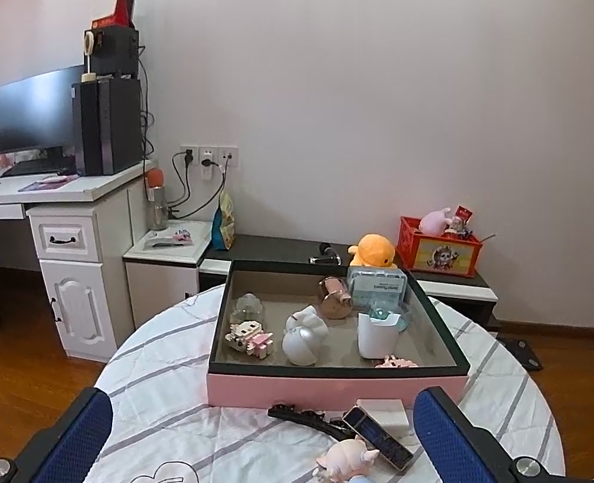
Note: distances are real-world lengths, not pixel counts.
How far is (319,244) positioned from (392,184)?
0.419 meters

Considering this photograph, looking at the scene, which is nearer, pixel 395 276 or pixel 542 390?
pixel 395 276

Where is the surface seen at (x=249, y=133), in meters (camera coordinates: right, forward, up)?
(-0.192, 1.480, 0.458)

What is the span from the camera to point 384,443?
292 mm

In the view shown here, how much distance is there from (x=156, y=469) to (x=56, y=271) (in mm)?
1149

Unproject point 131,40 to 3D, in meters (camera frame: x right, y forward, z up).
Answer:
(-0.627, 1.192, 0.831)

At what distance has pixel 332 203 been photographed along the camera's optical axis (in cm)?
157.9

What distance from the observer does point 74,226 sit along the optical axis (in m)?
1.051

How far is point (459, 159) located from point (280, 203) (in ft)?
2.732

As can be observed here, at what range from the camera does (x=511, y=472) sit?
0.060 meters

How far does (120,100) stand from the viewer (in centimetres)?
118.2

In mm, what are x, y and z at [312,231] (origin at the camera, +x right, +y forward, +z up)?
(70, 1623, 45)

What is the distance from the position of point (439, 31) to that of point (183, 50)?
3.570ft

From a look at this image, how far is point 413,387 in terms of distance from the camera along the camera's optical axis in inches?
13.70

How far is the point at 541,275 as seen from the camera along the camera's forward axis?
1.669 metres

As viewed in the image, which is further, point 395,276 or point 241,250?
point 241,250

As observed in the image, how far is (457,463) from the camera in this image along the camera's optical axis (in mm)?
74

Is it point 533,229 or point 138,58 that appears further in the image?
point 533,229

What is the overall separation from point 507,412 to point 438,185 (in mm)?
1326

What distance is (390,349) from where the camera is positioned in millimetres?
422

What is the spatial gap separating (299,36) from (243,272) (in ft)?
3.932

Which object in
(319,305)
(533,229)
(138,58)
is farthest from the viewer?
(533,229)

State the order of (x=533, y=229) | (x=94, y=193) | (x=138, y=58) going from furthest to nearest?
(x=533, y=229) → (x=138, y=58) → (x=94, y=193)
